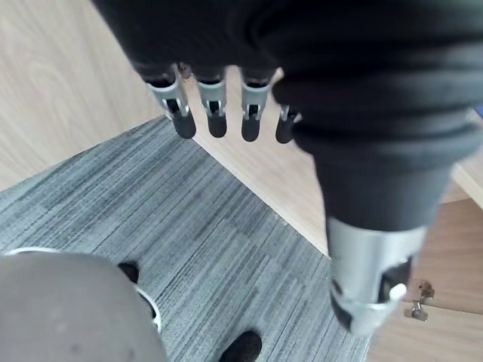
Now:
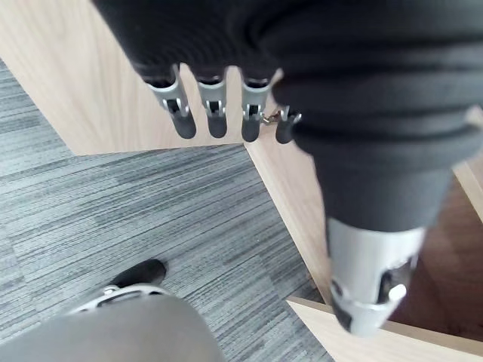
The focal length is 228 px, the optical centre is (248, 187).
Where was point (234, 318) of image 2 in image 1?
[223, 281]
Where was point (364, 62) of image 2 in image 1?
on the gripper
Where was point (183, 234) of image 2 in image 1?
[141, 231]
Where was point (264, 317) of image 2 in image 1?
[250, 268]
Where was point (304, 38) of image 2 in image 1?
on the gripper
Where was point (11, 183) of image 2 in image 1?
out of view
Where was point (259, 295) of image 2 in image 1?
[238, 252]
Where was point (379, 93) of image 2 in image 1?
on the gripper
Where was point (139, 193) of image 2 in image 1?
[74, 210]
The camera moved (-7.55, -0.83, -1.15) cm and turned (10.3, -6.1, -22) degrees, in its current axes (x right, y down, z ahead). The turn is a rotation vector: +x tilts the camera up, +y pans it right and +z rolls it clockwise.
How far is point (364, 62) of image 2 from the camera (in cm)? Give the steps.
Match in image 1: it moves with the camera, so can't triangulate
Depth by eye: about 4.0 cm
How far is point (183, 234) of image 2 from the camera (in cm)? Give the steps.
Match in image 1: (141, 231)
Lens distortion: small
Without the rotation = (141, 231) rotated by (-10.3, 6.1, 22) degrees = (150, 232)
Parallax in x = 150 - 183 = -33 px
Pixels from centre = 150 - 248 = -98 px
Depth = (focal length * move right - pixels from centre * move ahead) / parallax = (228 * (-7.55) - (-98) * (-1.15)) / (-33) = (-1721.4 - 112.7) / (-33) = -1834.1 / (-33) = 55.6 cm
